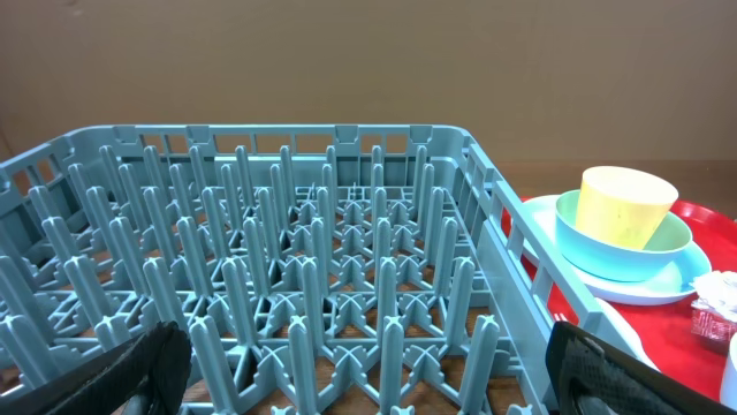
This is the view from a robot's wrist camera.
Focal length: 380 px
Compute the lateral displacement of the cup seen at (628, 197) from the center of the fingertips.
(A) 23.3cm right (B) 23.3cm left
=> A
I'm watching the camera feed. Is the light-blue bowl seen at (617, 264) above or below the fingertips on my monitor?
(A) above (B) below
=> A
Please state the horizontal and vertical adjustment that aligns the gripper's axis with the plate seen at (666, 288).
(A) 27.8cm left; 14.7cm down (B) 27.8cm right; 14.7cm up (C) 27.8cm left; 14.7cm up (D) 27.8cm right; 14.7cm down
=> D
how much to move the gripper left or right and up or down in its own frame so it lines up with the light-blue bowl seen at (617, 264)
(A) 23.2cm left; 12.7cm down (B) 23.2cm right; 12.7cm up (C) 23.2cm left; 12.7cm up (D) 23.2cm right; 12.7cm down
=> D
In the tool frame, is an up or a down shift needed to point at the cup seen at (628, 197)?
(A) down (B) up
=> A
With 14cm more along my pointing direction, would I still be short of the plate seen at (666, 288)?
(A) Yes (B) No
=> A
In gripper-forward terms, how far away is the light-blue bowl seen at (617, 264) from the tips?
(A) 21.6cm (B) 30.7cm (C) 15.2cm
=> A
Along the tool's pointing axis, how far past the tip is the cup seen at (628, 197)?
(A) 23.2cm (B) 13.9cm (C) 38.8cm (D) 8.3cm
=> A
